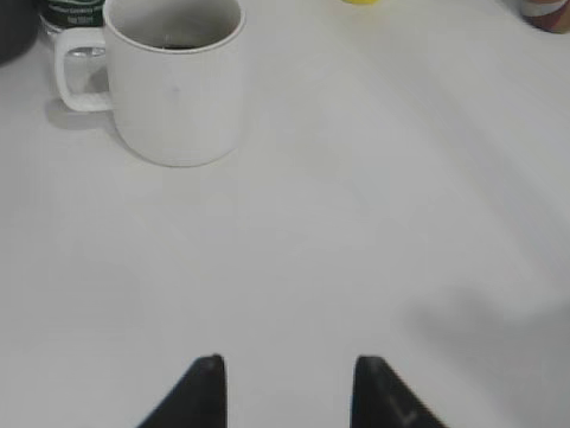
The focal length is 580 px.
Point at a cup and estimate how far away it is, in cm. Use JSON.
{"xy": [170, 37], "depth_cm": 38.9}
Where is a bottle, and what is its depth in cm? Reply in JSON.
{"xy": [556, 6], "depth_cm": 48.5}
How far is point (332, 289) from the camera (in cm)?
33.1
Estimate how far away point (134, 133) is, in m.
0.365
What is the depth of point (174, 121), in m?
0.349
